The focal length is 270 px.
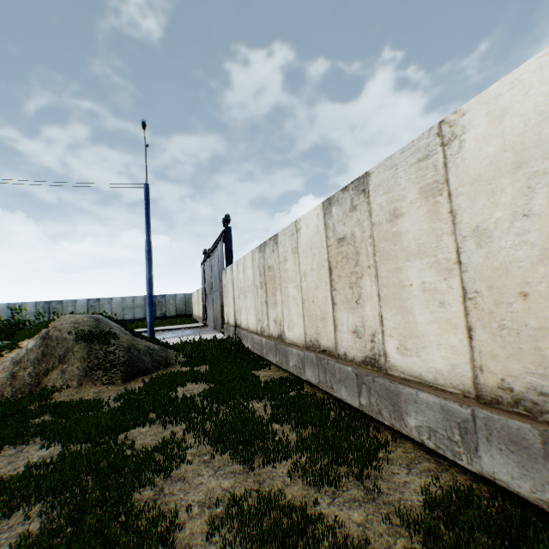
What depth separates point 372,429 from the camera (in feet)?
13.1

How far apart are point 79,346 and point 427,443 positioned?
28.0 feet

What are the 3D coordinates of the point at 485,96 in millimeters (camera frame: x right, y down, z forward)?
(1969, -1658, 2557)

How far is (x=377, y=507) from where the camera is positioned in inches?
101

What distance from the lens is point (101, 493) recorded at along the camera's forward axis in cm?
286

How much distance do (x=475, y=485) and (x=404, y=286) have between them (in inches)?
84.5

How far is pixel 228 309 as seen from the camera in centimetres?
1409

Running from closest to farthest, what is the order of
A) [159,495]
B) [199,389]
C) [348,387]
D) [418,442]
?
[159,495] → [418,442] → [348,387] → [199,389]

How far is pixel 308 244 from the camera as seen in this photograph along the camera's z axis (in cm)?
588

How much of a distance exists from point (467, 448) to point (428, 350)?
3.24 feet

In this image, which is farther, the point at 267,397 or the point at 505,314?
the point at 267,397

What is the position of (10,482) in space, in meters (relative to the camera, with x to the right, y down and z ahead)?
(-3.15, 2.49, 3.28)

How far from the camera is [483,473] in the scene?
265cm

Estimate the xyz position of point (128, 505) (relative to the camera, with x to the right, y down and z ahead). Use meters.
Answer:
(-1.45, 2.29, 2.72)

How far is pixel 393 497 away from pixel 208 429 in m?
2.83

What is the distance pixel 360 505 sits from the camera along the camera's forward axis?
2.61 meters

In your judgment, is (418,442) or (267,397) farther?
(267,397)

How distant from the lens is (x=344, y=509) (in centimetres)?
258

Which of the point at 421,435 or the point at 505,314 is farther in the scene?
the point at 421,435

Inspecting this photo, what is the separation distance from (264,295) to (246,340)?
9.67 feet

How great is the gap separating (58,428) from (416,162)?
6.84 m

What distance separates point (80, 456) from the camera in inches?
147

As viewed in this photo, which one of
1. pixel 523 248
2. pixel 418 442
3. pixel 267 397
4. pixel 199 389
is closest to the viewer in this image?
pixel 523 248
